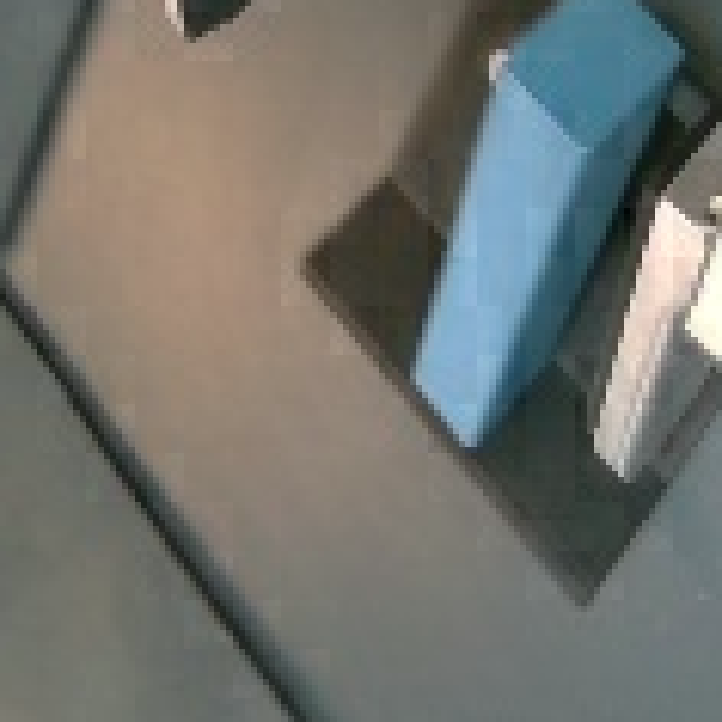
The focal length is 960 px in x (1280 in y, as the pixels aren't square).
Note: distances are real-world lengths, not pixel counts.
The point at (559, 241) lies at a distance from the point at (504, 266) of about 1.6 cm.
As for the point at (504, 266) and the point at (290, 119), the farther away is the point at (290, 119).
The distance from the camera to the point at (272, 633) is 37.7 cm.
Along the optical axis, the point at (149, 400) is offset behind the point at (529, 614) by 7.3 cm.
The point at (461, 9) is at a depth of 31.4 cm.
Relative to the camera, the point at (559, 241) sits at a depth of 22.5 cm.
